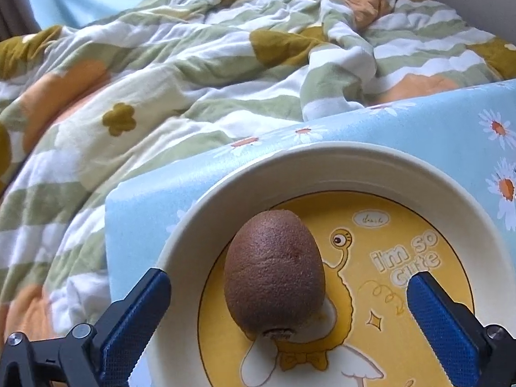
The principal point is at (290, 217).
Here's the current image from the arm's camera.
Input: position of the brown kiwi wrt camera, x right, y down, z forward, units m?
Output: -0.008, 0.034, 0.119
